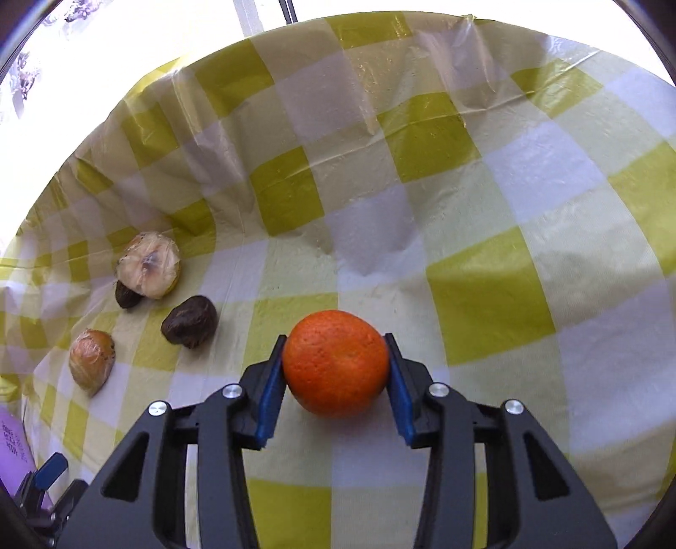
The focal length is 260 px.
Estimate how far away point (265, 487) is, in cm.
9.6
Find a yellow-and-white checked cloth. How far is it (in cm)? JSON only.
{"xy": [486, 296], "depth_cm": 11.1}
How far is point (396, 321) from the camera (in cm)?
14.0
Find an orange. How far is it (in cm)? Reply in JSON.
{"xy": [336, 363], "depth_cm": 9.1}
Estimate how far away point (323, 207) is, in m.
0.179
